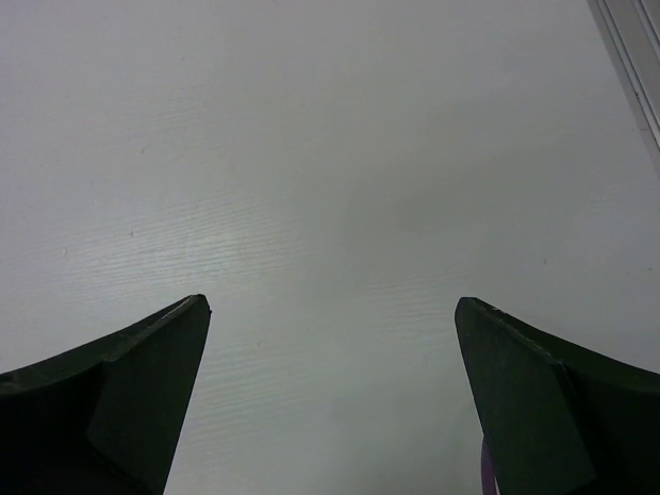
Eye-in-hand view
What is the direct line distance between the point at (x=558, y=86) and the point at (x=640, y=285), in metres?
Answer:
Just about 0.163 metres.
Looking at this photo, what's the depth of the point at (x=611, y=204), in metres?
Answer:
It's roughly 0.303 metres from the lens.
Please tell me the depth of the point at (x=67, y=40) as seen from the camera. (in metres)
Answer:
0.359 metres from the camera.
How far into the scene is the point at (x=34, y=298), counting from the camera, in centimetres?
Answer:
30.6 centimetres, roughly.
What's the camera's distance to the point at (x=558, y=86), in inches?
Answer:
12.9 inches from the camera.
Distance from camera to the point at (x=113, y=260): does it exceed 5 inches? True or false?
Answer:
true
